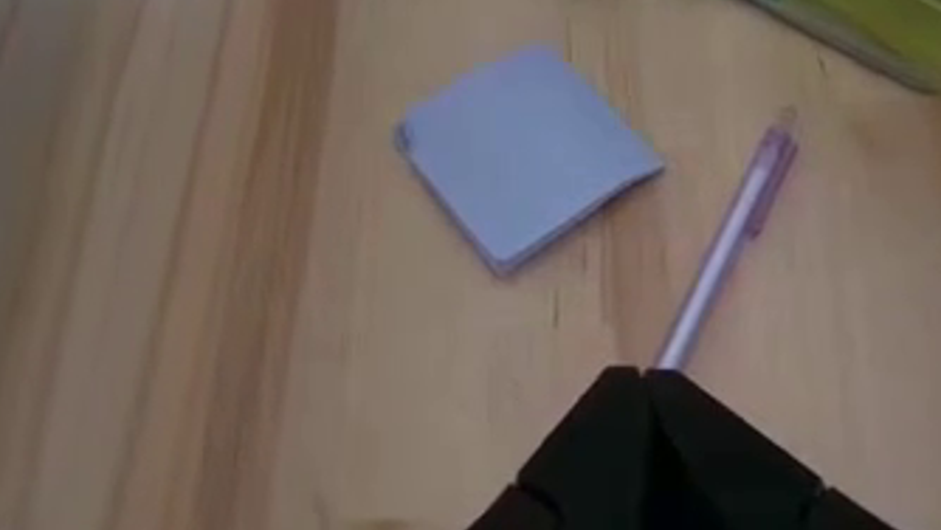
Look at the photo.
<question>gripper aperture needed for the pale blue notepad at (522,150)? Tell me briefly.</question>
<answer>I'd say 7.4 cm.</answer>
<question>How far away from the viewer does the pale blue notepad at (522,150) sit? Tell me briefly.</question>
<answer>33.8 cm, roughly.</answer>
